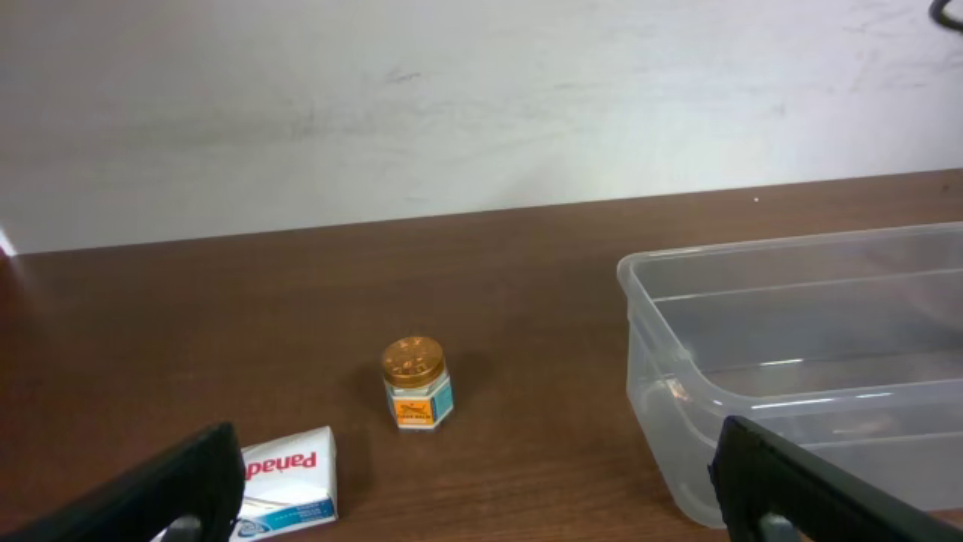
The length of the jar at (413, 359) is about 0.059 m.
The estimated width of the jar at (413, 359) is 0.038 m.
